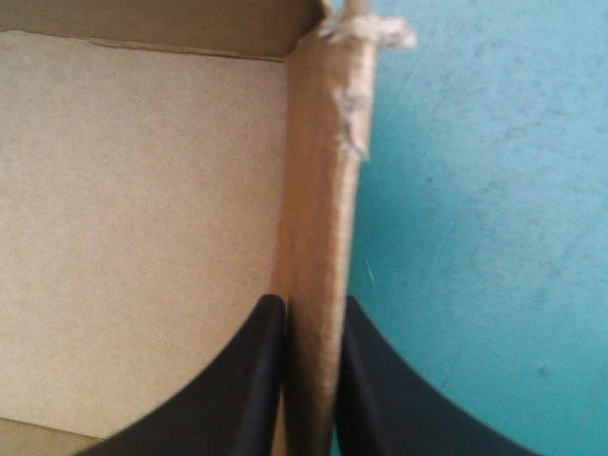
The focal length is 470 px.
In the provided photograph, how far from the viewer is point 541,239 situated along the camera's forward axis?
0.563 feet

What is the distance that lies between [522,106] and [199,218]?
12.7 cm

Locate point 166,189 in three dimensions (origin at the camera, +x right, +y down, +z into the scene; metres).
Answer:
(-0.054, -0.006, 0.187)

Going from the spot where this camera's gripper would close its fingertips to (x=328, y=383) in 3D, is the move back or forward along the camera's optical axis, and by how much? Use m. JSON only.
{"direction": "back", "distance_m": 0.030}

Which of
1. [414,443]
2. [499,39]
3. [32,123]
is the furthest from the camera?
[32,123]

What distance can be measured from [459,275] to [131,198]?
0.436 ft

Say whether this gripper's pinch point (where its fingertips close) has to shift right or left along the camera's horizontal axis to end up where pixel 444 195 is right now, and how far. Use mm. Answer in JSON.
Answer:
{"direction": "right", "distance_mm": 51}

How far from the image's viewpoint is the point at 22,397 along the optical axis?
0.219m

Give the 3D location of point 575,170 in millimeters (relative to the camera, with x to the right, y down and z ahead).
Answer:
(95, -12, 165)

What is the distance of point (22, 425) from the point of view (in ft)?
0.727

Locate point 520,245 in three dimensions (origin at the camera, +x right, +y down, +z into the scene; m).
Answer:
(0.080, 0.015, 0.173)

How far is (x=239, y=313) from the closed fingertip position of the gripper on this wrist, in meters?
0.078

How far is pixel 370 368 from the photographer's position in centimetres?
8.4

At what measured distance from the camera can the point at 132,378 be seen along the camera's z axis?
0.681 feet

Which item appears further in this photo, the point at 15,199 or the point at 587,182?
the point at 15,199

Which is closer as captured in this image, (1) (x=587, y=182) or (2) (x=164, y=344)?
(1) (x=587, y=182)

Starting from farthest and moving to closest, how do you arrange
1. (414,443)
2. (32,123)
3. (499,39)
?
(32,123) → (499,39) → (414,443)

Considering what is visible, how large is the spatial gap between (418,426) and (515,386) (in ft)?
0.462

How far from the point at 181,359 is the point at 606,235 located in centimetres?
17.2

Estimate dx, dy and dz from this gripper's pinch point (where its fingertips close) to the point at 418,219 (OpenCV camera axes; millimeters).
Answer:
(42, -27, 55)

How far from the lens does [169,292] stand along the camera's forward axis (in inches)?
7.77

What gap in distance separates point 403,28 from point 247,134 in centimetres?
6.7

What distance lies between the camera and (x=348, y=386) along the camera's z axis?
0.297ft

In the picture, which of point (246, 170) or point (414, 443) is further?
point (246, 170)

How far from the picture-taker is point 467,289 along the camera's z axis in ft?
0.590

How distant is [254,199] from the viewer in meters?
0.183

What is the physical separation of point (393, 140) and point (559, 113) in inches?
2.20
